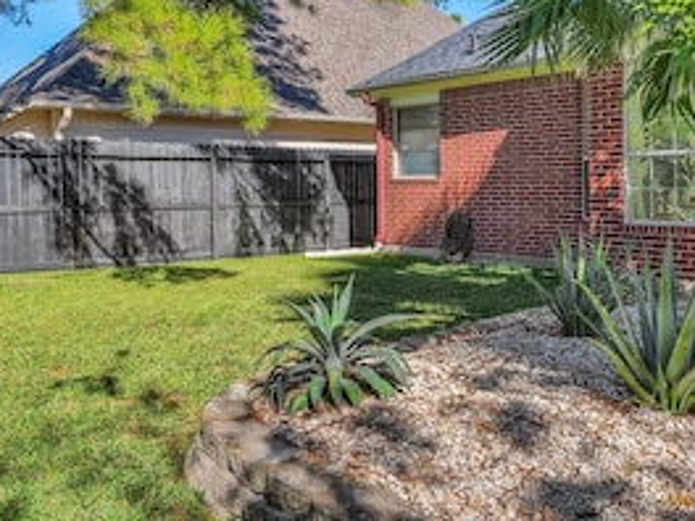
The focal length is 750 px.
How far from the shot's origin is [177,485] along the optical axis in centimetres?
371

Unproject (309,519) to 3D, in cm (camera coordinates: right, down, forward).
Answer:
(-12, 94, 289)

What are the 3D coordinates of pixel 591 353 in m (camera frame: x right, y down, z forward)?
(1.49, 0.56, 4.47)

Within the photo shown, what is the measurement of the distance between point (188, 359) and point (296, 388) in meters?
1.99

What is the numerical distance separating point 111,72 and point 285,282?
127 inches

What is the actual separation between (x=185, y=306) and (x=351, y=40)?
11.8 metres

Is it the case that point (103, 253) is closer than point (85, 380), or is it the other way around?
point (85, 380)

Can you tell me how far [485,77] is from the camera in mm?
10516

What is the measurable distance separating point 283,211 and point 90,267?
11.1 ft

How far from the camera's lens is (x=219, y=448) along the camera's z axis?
356 cm

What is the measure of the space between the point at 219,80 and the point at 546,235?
4.87 metres

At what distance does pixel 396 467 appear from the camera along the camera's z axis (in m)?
3.11

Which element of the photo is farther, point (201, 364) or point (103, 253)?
point (103, 253)

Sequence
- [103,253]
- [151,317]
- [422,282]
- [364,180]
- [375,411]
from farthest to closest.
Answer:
[364,180], [103,253], [422,282], [151,317], [375,411]

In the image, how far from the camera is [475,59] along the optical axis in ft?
34.8

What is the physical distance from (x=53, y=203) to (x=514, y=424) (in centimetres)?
990

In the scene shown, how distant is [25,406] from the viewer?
489 centimetres

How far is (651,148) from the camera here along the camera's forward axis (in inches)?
332

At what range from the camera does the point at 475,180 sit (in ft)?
36.5

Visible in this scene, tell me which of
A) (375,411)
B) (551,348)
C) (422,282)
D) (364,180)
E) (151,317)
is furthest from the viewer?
(364,180)

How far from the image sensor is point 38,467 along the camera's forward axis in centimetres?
396

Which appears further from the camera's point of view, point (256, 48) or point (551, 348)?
point (256, 48)

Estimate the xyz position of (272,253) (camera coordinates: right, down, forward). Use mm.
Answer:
(-1261, -162, 13657)
